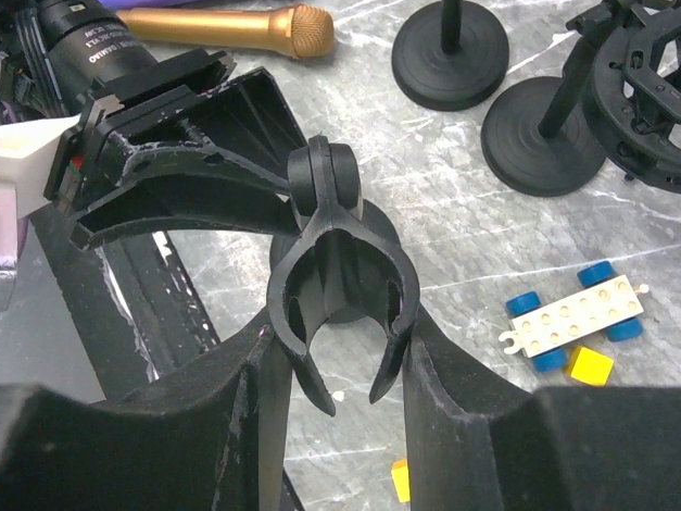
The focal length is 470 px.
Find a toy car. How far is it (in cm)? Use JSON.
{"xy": [604, 307], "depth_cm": 36.6}
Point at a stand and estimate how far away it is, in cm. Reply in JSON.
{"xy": [450, 49], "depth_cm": 42.8}
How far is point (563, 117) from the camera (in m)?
0.370
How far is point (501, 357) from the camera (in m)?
0.397
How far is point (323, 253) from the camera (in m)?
0.120
